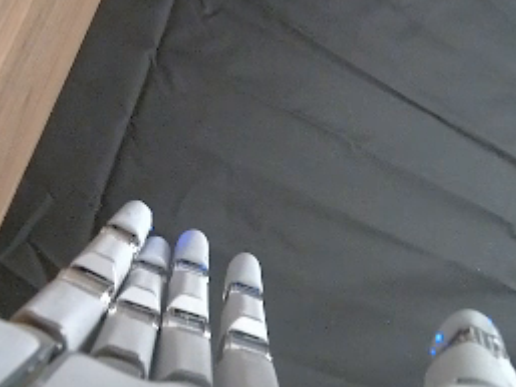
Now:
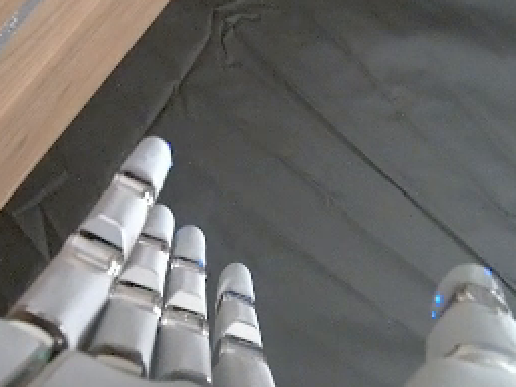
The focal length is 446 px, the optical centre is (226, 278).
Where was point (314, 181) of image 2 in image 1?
[333, 129]
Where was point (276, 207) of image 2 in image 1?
[296, 170]
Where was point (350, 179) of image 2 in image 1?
[373, 116]
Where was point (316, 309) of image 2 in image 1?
[363, 274]
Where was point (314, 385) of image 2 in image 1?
[376, 357]
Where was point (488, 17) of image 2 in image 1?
out of view
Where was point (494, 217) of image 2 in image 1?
out of view
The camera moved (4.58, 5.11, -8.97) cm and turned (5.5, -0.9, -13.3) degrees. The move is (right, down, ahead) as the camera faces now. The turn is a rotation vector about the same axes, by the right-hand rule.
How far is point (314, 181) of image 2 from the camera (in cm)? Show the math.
Match in image 1: (333, 129)
Lens distortion: small, but non-square pixels can throw off triangulation
Depth ≈ 69.0 cm
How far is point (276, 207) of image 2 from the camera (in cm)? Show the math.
Match in image 1: (296, 170)
Lens distortion: small, but non-square pixels can throw off triangulation
Depth ≈ 68.0 cm
